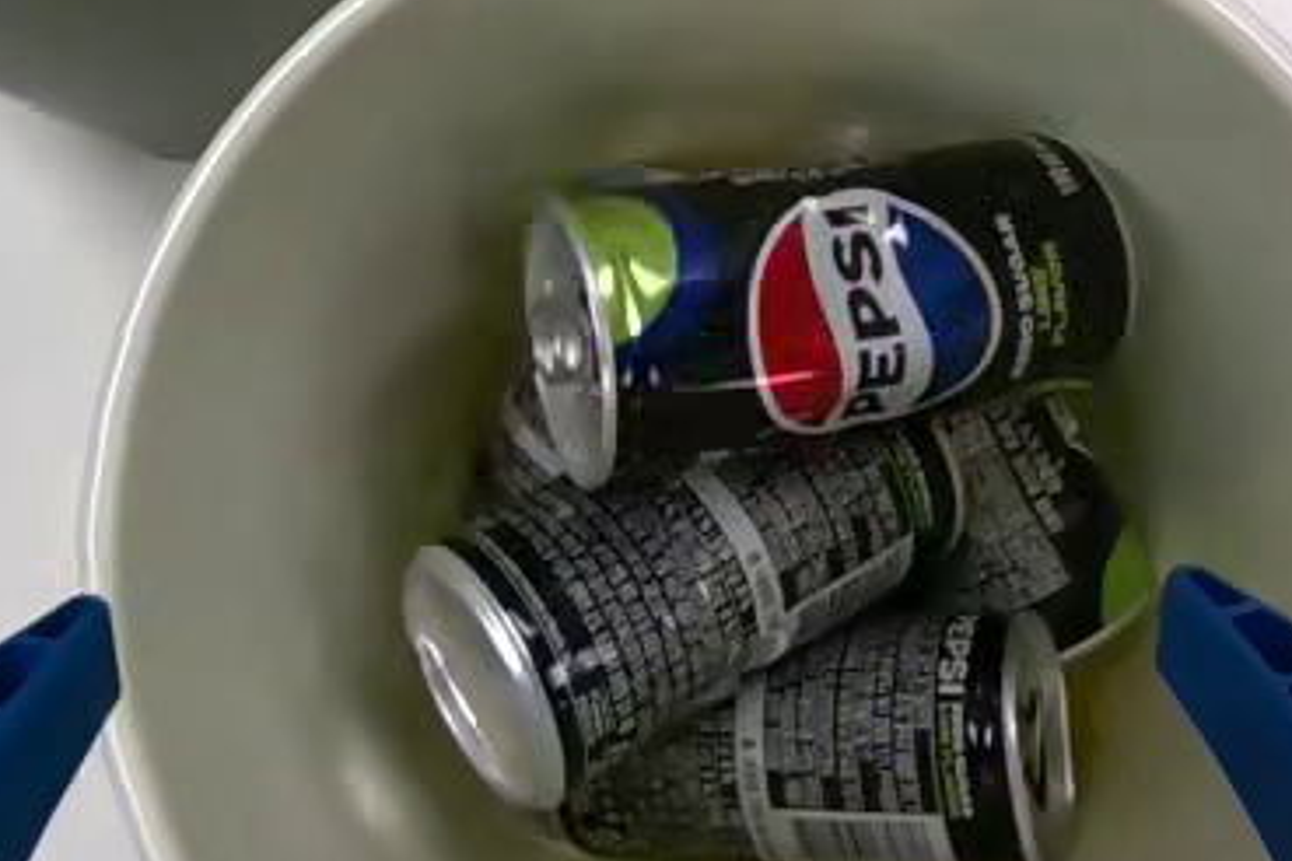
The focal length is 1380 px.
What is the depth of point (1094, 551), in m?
0.30
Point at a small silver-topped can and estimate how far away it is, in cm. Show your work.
Location: (547, 638)
Edge pixels: (437, 705), (872, 430)
Size in pixels = sqrt((872 - 437)**2 + (705 - 430)**2) = 515 px
Real size ~ 9.8 cm
Depth = focal length * real size / size in pixels = 1380 * 9.8 / 515 = 26.3 cm
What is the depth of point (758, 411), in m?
0.24
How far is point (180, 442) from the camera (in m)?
0.23
